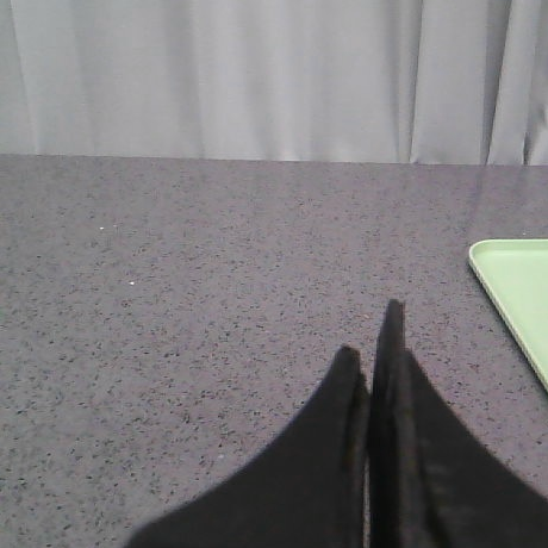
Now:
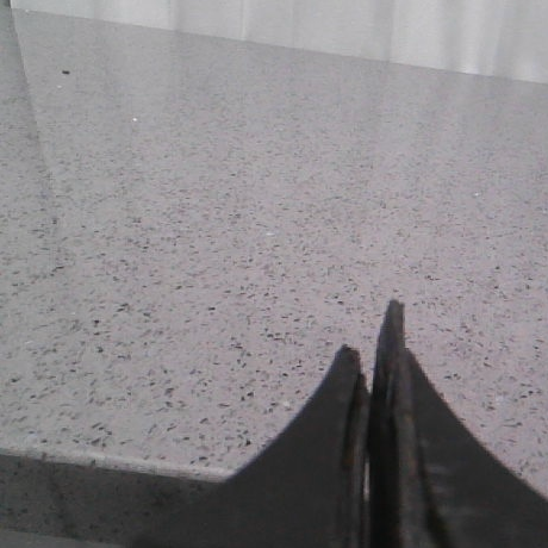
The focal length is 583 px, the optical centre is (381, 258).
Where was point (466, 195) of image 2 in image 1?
[272, 375]
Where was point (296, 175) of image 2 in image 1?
[91, 390]
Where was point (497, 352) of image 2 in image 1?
out of view
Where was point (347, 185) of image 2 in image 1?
[148, 391]
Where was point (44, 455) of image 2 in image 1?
out of view
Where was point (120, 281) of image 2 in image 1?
out of view
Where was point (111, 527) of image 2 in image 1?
out of view
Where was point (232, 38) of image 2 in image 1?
[25, 151]
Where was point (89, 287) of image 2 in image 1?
out of view
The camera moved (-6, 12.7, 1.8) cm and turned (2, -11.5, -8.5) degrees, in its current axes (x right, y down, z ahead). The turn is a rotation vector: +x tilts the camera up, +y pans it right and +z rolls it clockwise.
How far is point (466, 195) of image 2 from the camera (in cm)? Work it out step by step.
In image 1: (272, 375)
Lens distortion: small
With the camera's turn undone = (272, 375) rotated by (-2, 11.5, 8.5) degrees = (372, 385)
Disparity in y = 385 - 195 = 190 px
Pixels from centre = 385 - 258 = 127 px
Depth = (focal length × move down - pixels from centre × move ahead) / disparity = (583 × 12.7 - 127 × 1.8) / 190 = (7404.1 - 228.6) / 190 = 7175.5 / 190 = 37.8 cm
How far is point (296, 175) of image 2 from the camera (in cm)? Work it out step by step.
In image 1: (91, 390)
Lens distortion: small
With the camera's turn undone = (91, 390) rotated by (-2, 11.5, 8.5) degrees = (207, 367)
Disparity in y = 367 - 175 = 192 px
Pixels from centre = 367 - 258 = 109 px
Depth = (focal length × move down - pixels from centre × move ahead) / disparity = (583 × 12.7 - 109 × 1.8) / 192 = (7404.1 - 196.2) / 192 = 7207.9 / 192 = 37.5 cm
